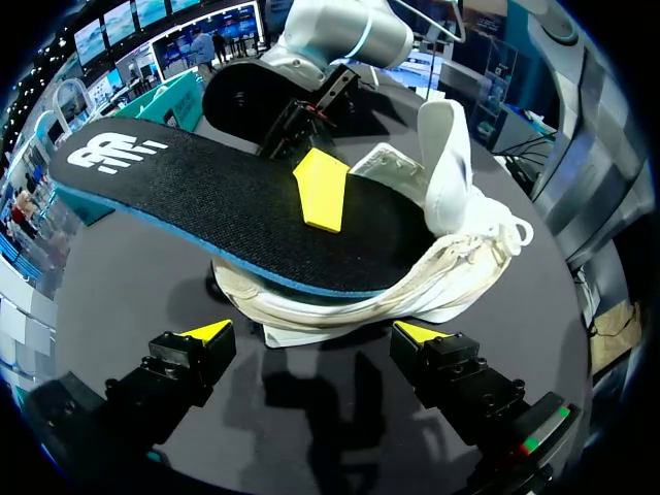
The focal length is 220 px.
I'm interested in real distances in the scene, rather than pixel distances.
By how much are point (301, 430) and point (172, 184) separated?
19.4 cm

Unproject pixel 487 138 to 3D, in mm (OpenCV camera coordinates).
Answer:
(1576, -1040, 1458)

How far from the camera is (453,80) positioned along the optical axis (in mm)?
2105

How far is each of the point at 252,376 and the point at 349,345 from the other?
9.0 cm

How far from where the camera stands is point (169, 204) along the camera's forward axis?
0.219 feet

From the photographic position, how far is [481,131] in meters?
1.499

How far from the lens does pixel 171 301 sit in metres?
0.195

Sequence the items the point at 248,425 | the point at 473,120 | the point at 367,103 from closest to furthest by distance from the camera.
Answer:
the point at 248,425 → the point at 367,103 → the point at 473,120

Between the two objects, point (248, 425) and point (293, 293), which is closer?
point (293, 293)

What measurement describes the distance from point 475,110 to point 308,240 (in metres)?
2.525

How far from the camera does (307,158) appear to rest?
0.108m

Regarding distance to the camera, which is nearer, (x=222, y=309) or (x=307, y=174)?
(x=307, y=174)

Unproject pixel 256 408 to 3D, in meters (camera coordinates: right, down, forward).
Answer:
(-0.058, 0.140, 0.143)

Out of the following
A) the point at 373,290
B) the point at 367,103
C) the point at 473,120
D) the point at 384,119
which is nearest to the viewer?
the point at 373,290

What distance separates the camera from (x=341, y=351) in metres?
0.170

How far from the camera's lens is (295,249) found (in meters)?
0.091

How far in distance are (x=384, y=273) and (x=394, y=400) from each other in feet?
0.405

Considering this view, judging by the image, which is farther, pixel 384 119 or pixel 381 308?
pixel 384 119

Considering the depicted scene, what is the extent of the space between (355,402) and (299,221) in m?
0.153

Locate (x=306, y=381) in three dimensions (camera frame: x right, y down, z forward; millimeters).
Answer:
(-14, 112, 158)

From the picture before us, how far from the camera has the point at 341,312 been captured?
0.115 m

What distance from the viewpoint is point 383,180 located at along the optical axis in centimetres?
14.1

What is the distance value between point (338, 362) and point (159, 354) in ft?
0.475
